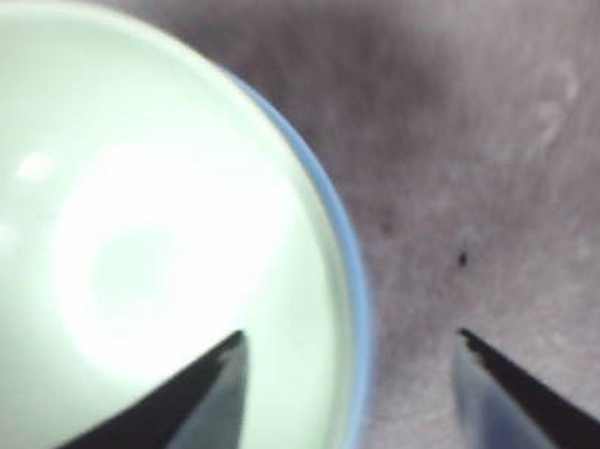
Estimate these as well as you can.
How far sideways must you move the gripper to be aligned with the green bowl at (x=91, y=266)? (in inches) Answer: Left: 3.2in.
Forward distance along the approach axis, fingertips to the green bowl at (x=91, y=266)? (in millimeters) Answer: 71mm.
